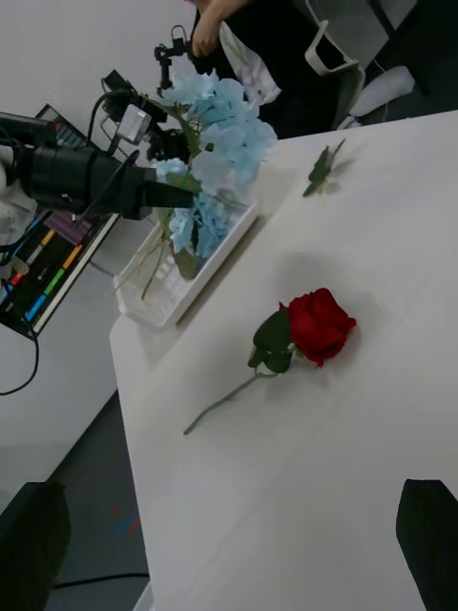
(1) What is the distance between the camera and pixel 261,59? Use a full sentence.
Solution: The camera sees pixel 261,59 at a depth of 1.50 metres.
(2) Give the depth of pixel 343,248 relative to the camera. Use a full sentence.
Solution: From the lens, pixel 343,248 is about 0.52 metres away.
(3) Determine whether pixel 151,387 or pixel 316,60 is closer to the camera. Use a full sentence.
Solution: Of pixel 151,387 and pixel 316,60, the camera is closer to pixel 151,387.
(4) Give me the range from the camera to pixel 85,509. Use a full sentence.
Solution: The range from the camera to pixel 85,509 is 2.26 metres.
(5) Pixel 427,44 is how far from the camera? Use a full sentence.
Solution: From the viewpoint of this photo, pixel 427,44 is 2.14 metres away.
(6) how far is it pixel 151,387 to pixel 85,509
Use a full sentence.
Solution: Pixel 85,509 lies at a distance from pixel 151,387 of about 1.98 metres.
(7) how far away is pixel 367,14 from the camera in this shot
Use a full sentence.
Solution: In this image, the depth of pixel 367,14 is roughly 2.18 metres.
(8) From pixel 343,248, how far is pixel 427,44? Use a full sentence.
Solution: In the real scene, pixel 343,248 and pixel 427,44 are separated by 2.38 metres, point to point.
